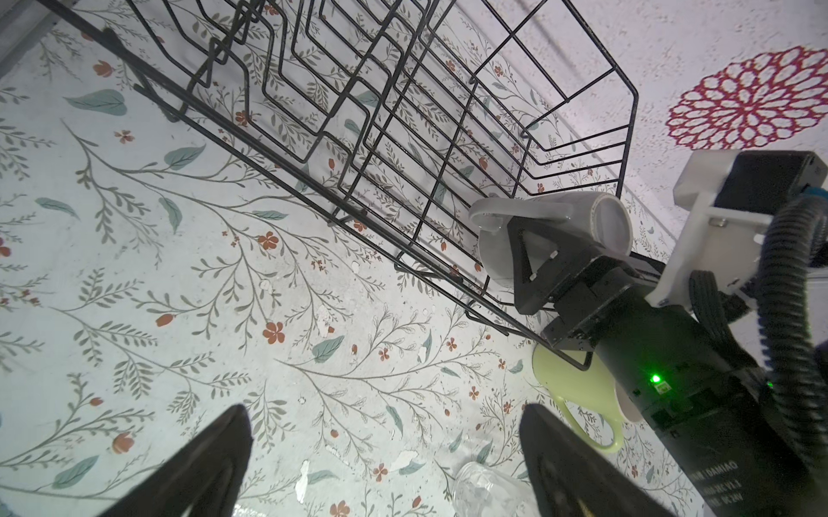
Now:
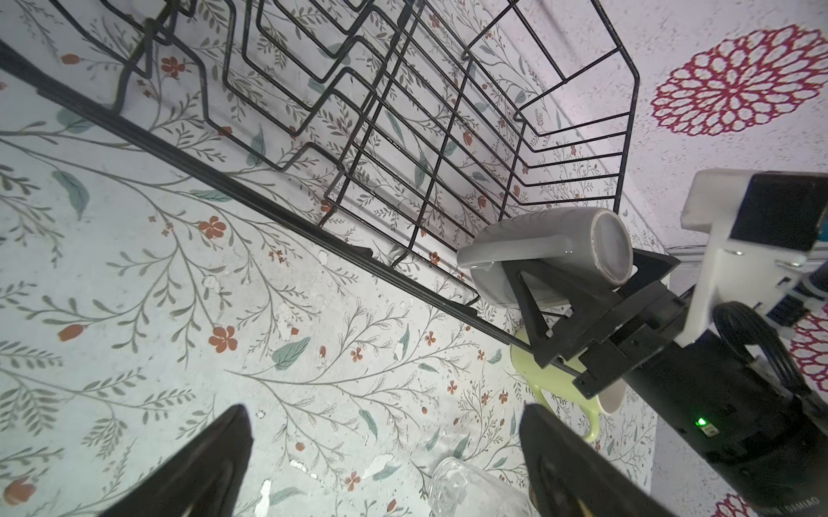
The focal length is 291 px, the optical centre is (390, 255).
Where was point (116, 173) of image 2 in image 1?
[201, 198]
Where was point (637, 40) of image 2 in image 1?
[643, 68]
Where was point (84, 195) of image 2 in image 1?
[178, 215]
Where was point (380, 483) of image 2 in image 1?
[406, 478]
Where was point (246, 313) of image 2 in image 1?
[292, 312]
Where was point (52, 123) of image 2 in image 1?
[161, 163]
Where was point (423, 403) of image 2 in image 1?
[445, 405]
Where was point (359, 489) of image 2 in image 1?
[386, 481]
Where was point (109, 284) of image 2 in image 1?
[192, 283]
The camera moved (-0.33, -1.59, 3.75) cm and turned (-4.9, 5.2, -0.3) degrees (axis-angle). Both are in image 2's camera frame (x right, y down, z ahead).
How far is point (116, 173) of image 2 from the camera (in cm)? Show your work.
Match in image 1: (201, 198)
Lens distortion: small
Corrected for the turn = (201, 198) rotated by (4.9, -5.2, 0.3) degrees = (157, 166)
Parallax in x = 157 - 116 = 41 px
Pixels from centre = 157 - 390 = -233 px
Depth = (focal length × move right - pixels from centre × move ahead) / parallax = (291 × (-0.33) - (-233) × 3.75) / 41 = (-96.03 - (-873.75)) / 41 = 777.72 / 41 = 19.0 cm
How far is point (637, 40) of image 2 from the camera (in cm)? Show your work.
Match in image 1: (643, 68)
Lens distortion: small, but non-square pixels can throw off triangulation
Estimated depth ≈ 39.7 cm
